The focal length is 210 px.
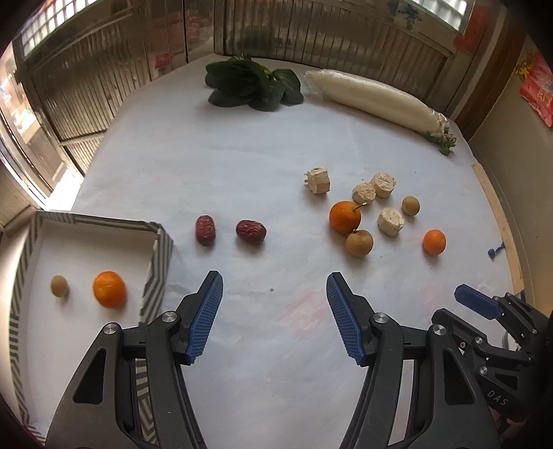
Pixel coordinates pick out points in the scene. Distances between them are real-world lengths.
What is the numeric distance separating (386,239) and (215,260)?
180 mm

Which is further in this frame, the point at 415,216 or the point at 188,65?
the point at 188,65

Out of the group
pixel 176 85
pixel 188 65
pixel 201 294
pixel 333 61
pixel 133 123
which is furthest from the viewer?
pixel 333 61

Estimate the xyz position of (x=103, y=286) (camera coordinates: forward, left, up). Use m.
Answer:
(0.132, 0.144, -0.051)

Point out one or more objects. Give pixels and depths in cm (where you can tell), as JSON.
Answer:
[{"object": "stem", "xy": [359, 206]}, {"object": "small orange", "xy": [434, 242], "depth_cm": 19.5}, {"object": "longan", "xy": [59, 286]}, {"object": "striped box", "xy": [157, 256], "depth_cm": 15.2}, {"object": "wrapped white radish", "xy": [373, 98], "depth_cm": 29.8}]

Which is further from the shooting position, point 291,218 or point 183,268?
point 291,218

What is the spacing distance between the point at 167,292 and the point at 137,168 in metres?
0.169

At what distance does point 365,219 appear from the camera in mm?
223

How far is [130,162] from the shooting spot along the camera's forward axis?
0.233 meters

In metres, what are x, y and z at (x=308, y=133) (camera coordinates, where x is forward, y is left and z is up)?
(0.282, -0.050, 0.132)

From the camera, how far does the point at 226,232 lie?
20.0cm

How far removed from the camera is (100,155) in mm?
238

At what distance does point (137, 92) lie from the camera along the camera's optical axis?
33.3 centimetres

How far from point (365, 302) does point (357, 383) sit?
0.403 ft

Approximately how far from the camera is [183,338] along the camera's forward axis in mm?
68

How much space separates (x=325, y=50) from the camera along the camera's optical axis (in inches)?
15.22

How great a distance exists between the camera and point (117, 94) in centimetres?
44.8

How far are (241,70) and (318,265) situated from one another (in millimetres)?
314
